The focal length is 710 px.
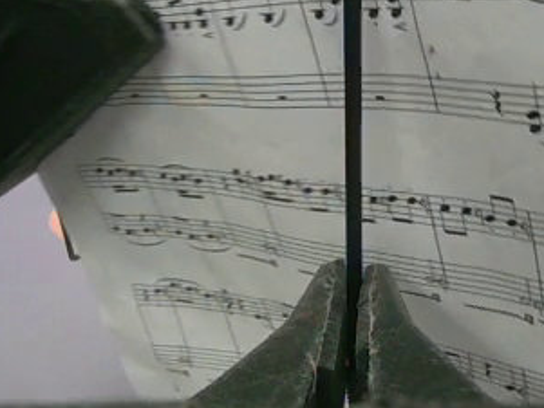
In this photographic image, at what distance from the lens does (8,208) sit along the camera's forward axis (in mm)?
763

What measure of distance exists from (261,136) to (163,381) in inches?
4.10

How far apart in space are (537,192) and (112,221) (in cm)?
11.8

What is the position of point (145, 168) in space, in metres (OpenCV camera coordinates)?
(-0.030, -0.009, 0.180)

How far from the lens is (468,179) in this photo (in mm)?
129

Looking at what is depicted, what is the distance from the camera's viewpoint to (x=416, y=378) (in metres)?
0.084

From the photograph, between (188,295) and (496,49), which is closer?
(496,49)

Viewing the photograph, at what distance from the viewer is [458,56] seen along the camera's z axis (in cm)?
11.7

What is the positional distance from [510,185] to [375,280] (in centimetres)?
3.0

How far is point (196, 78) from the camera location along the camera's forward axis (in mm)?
153

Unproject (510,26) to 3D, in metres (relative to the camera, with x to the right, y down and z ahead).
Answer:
(0.038, -0.029, 0.109)

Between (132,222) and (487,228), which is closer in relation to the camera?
(487,228)

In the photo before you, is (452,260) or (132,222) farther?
(132,222)

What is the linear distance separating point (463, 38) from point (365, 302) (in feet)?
0.155

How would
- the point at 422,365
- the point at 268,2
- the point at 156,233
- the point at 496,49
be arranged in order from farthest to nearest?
the point at 156,233, the point at 268,2, the point at 496,49, the point at 422,365

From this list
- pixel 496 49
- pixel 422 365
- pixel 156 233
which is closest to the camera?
pixel 422 365

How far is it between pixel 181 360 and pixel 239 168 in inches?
3.06

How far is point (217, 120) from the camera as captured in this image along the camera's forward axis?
15.7cm

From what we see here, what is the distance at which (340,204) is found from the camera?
15.1 centimetres

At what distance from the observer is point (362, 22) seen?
0.409ft

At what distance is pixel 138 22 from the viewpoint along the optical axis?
0.480 ft

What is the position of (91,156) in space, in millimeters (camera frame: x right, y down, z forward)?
(-45, -12, 188)
